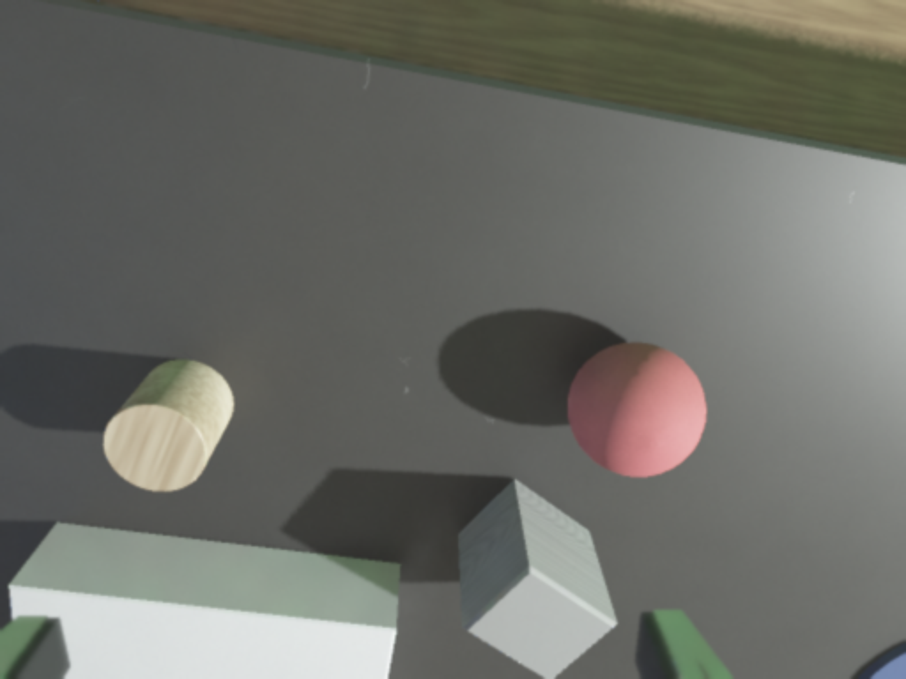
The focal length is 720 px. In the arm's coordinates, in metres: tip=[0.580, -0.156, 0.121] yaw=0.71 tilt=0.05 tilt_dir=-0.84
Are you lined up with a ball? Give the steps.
Ball: at (636, 409)
Spot straight below the gripper: (405, 259)
Error right in the image ≈ 0.069 m
Error up in the image ≈ -0.033 m
Image right, in the arm's axes = (cos(yaw), sin(yaw)) = (cos(0.71), sin(0.71)) = (0.758, 0.652)
Image up, in the arm's axes = (-sin(yaw), cos(yaw)) = (-0.652, 0.758)
Move = error right · image right + error up · image up = 0.069 · (0.758, 0.652) + (-0.033) · (-0.652, 0.758) = (0.074, 0.020) m
New position = tip + move = (0.580, -0.156) + (0.074, 0.020) = (0.654, -0.136) m
Distance to move = √(0.074² + 0.020²) = 0.077 m
Lined up (within 0.02 m)? 0.077 ≥ 0.02, so no
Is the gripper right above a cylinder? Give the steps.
Cylinder: at (168, 427)
Spot straight below the gripper: (405, 259)
Error right in the image ≈ -0.070 m
Error up in the image ≈ -0.044 m
Image right, in the arm's axes = (cos(yaw), sin(yaw)) = (cos(0.71), sin(0.71)) = (0.758, 0.652)
Image up, in the arm's axes = (-sin(yaw), cos(yaw)) = (-0.652, 0.758)
Move = error right · image right + error up · image up = -0.070 · (0.758, 0.652) + (-0.044) · (-0.652, 0.758) = (-0.024, -0.079) m
New position = tip + move = (0.580, -0.156) + (-0.024, -0.079) = (0.556, -0.235) m
Distance to move = √((-0.024)² + (-0.079)²) = 0.083 m
Lined up (within 0.02 m)? 0.083 ≥ 0.02, so no
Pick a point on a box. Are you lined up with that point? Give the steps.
Box: at (207, 607)
Spot straight below the gripper: (405, 259)
Error right in the image ≈ -0.067 m
Error up in the image ≈ -0.113 m
Image right, in the arm's axes = (cos(yaw), sin(yaw)) = (cos(0.71), sin(0.71)) = (0.758, 0.652)
Image up, in the arm's axes = (-sin(yaw), cos(yaw)) = (-0.652, 0.758)
Move = error right · image right + error up · image up = -0.067 · (0.758, 0.652) + (-0.113) · (-0.652, 0.758) = (0.023, -0.129) m
New position = tip + move = (0.580, -0.156) + (0.023, -0.129) = (0.603, -0.285) m
Distance to move = √(0.023² + (-0.129)²) = 0.131 m
Lined up (within 0.02 m)? 0.131 ≥ 0.02, so no
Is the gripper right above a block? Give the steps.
Block: at (531, 582)
Spot straight below the gripper: (405, 259)
Error right in the image ≈ 0.040 m
Error up in the image ≈ -0.088 m
Image right, in the arm's axes = (cos(yaw), sin(yaw)) = (cos(0.71), sin(0.71)) = (0.758, 0.652)
Image up, in the arm's axes = (-sin(yaw), cos(yaw)) = (-0.652, 0.758)
Move = error right · image right + error up · image up = 0.040 · (0.758, 0.652) + (-0.088) · (-0.652, 0.758) = (0.088, -0.041) m
New position = tip + move = (0.580, -0.156) + (0.088, -0.041) = (0.668, -0.197) m
Distance to move = √(0.088² + (-0.041)²) = 0.097 m
Lined up (within 0.02 m)? 0.097 ≥ 0.02, so no
